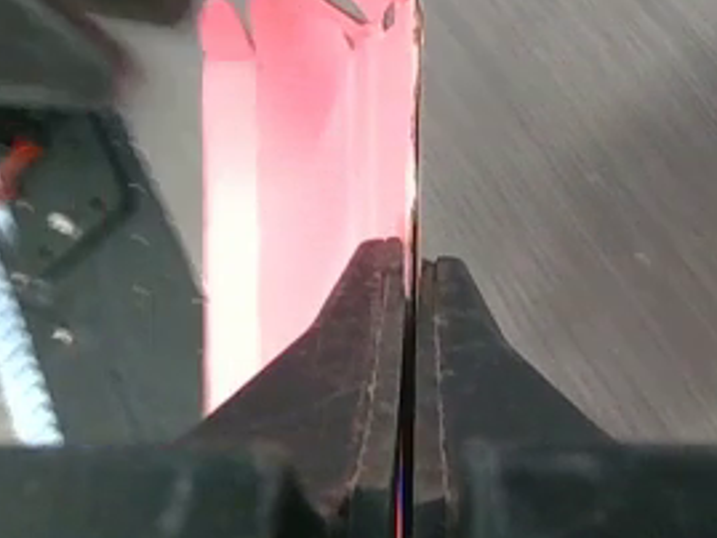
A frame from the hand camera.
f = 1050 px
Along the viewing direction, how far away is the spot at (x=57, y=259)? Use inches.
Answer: 20.5 inches
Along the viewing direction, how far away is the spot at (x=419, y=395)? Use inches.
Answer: 3.7 inches
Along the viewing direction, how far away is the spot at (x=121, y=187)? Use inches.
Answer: 19.8 inches
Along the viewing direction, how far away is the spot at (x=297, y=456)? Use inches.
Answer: 3.1 inches
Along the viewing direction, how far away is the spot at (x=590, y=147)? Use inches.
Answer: 14.8 inches
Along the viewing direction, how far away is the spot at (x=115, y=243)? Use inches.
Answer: 19.9 inches
